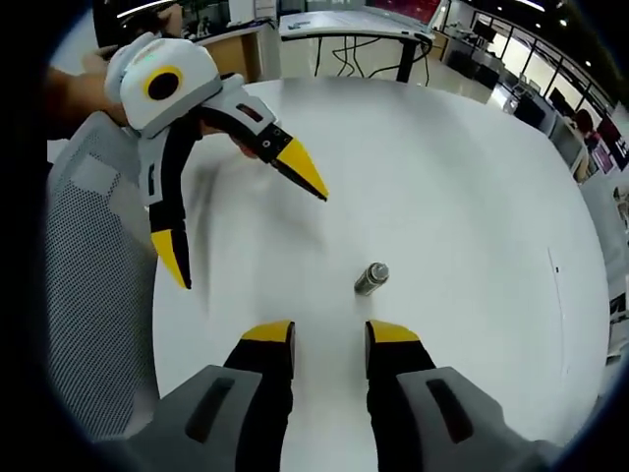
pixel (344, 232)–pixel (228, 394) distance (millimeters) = 170
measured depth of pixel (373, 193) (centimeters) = 22
